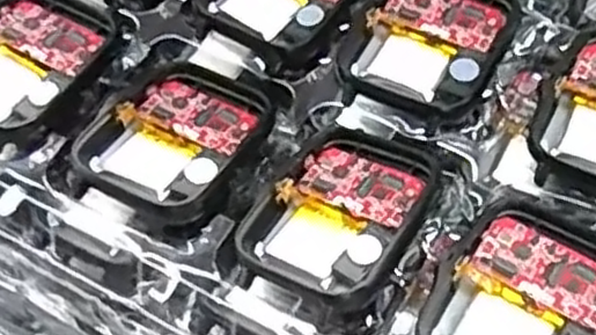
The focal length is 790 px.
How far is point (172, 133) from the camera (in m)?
0.193
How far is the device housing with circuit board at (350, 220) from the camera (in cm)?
18.2
